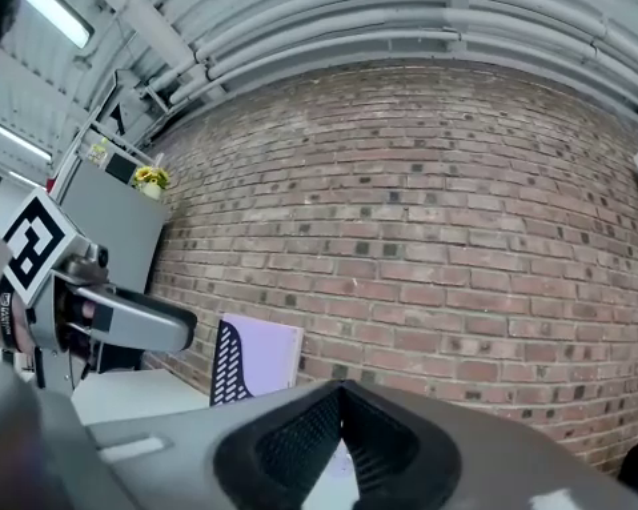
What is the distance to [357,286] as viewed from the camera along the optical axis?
54.4 centimetres

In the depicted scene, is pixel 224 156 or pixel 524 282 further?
pixel 224 156

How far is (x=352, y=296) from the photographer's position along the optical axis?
1.776 ft

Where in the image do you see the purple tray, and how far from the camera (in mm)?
[253, 356], 490 mm

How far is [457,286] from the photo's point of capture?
450 mm

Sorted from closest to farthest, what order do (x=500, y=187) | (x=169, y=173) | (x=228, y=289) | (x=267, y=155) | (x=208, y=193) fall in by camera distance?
(x=500, y=187) → (x=228, y=289) → (x=267, y=155) → (x=208, y=193) → (x=169, y=173)

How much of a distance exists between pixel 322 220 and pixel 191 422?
0.631 metres

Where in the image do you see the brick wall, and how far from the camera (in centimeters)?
[449, 235], 49.8 centimeters

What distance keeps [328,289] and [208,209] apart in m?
0.718

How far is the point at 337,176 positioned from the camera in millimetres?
695

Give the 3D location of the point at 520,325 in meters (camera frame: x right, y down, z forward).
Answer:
(0.517, 0.169, 0.352)

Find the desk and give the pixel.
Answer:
(135, 394)

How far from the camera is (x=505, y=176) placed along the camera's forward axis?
486 mm

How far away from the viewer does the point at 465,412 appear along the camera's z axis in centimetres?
5.6

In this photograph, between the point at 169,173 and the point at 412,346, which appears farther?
the point at 169,173

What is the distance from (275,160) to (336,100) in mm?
429

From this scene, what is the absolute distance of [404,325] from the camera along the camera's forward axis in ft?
1.534

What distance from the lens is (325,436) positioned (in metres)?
0.077

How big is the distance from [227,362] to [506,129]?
127.1 centimetres

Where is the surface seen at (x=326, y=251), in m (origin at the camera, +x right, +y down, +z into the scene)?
(0.024, -0.013, 0.614)
